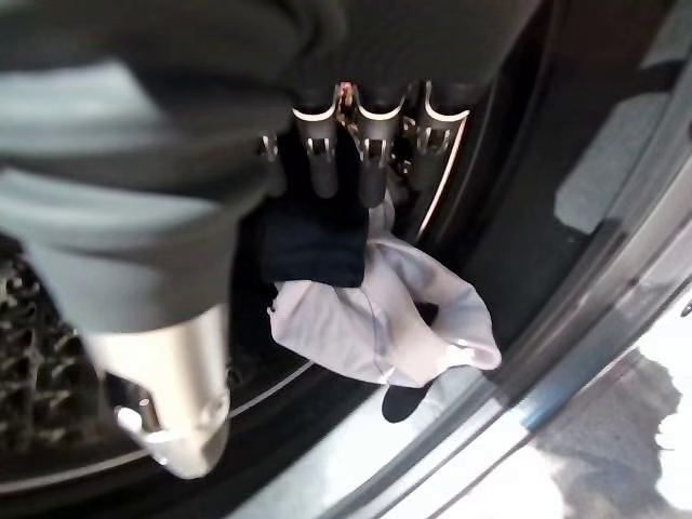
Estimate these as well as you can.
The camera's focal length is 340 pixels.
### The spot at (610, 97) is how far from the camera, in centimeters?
about 16.3 cm

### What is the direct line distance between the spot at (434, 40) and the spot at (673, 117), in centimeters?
about 16.0 cm

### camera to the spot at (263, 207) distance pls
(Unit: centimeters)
about 21.9 cm

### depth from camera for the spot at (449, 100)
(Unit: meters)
about 0.097 m

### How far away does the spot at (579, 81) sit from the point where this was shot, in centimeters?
about 17.1 cm

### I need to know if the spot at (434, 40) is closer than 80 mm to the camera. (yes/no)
yes

